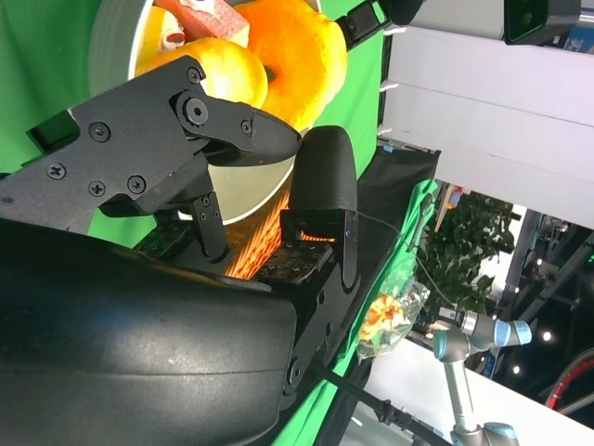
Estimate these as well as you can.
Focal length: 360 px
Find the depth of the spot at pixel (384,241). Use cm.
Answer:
107.3
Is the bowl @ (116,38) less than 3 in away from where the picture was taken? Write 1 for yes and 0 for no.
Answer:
0
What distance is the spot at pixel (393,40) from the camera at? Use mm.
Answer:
2082
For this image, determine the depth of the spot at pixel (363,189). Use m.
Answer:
1.190
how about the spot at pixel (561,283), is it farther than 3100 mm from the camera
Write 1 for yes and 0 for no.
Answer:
1
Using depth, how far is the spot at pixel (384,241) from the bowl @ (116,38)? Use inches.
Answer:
37.9
